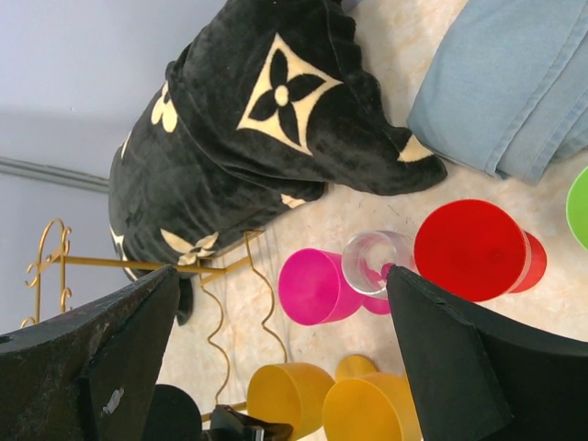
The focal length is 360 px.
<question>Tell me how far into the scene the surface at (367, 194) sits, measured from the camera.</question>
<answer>54.4 cm</answer>
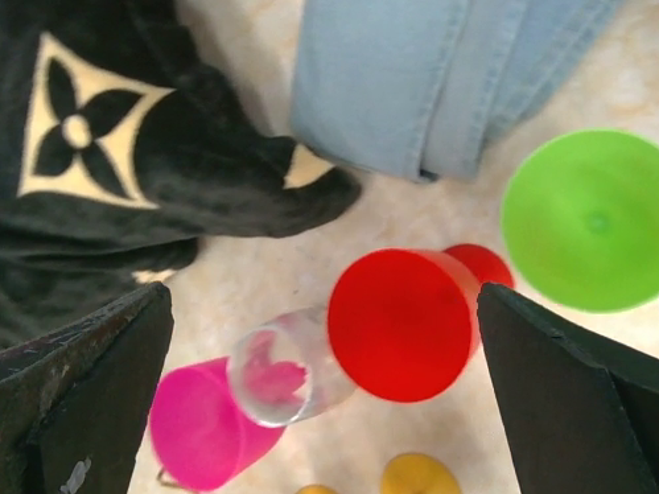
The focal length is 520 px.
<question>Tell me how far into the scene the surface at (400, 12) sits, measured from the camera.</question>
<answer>40.2 cm</answer>
